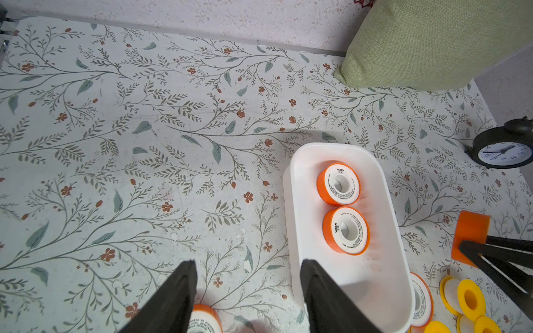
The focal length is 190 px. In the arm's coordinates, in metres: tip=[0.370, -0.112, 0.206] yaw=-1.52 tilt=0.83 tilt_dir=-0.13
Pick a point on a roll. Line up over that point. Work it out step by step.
Roll: at (337, 182)
Where the gripper would land: (227, 248)
Offset right in the image ≈ 0.183 m
Offset up in the image ≈ 0.098 m
Image right, in the arm's axes = (cos(yaw), sin(yaw)) = (cos(-1.52), sin(-1.52)) = (0.051, -0.999)
Image up, in the arm's axes = (-sin(yaw), cos(yaw)) = (0.999, 0.051)
Move = offset right · image right + offset up · image up = 0.183 · (0.051, -0.999) + 0.098 · (0.999, 0.051) = (0.107, -0.178) m
Goal = tip + move = (0.370, -0.112) + (0.107, -0.178) = (0.477, -0.290) m
Length of the move = √(0.107² + (-0.178)²) = 0.208 m
Lined up before the move (within 0.02 m)? 0.208 ≥ 0.02, so no
